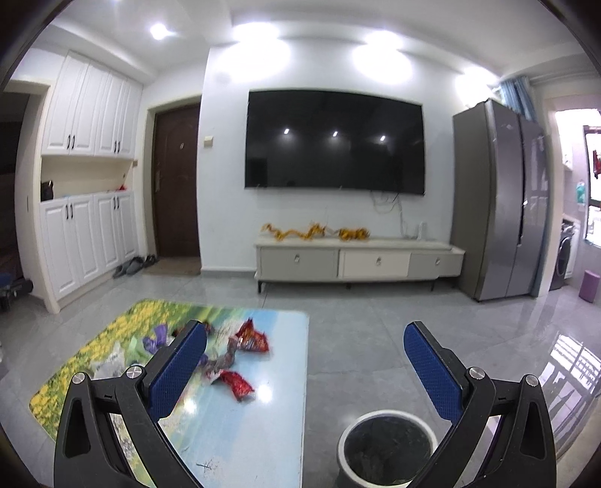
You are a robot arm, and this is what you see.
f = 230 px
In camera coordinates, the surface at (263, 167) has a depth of 177 centimetres.
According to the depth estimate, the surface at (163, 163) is 240 centimetres from the camera.
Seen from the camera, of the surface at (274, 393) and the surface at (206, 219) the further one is the surface at (206, 219).
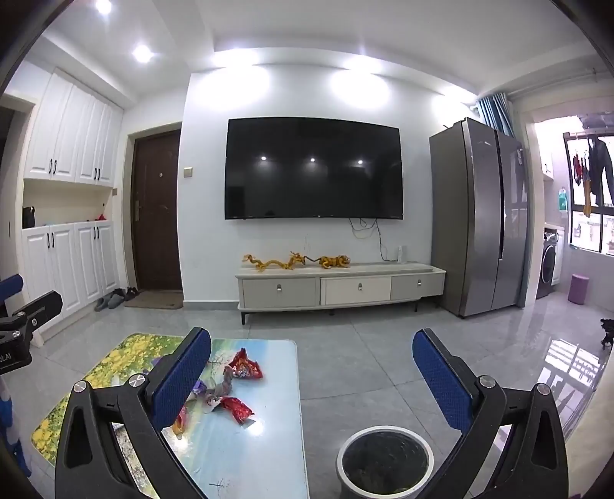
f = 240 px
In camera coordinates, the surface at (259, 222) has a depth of 195 centimetres.
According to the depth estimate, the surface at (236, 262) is 199 centimetres from the camera.
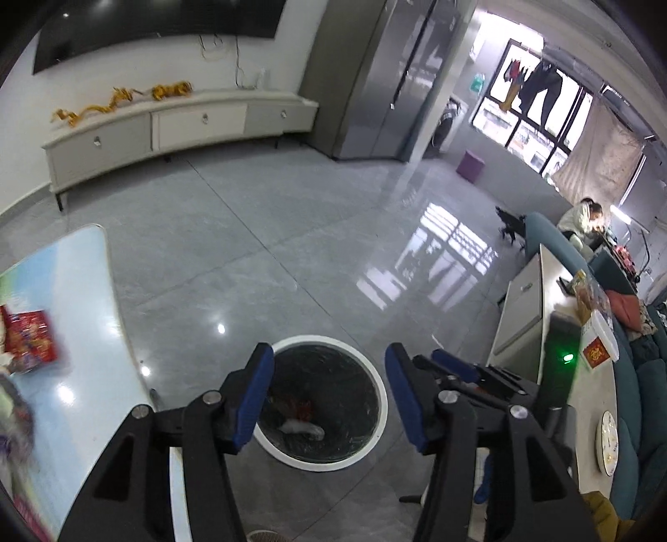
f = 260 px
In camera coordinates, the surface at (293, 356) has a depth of 48 centimetres.
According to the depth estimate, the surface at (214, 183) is 116 centimetres from the camera.
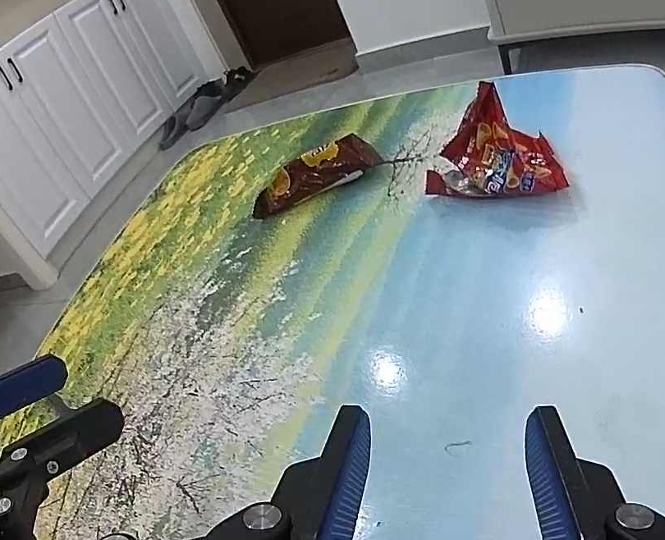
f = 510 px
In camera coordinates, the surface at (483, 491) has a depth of 19 centimetres.
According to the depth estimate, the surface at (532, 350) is 22 centimetres from the camera.
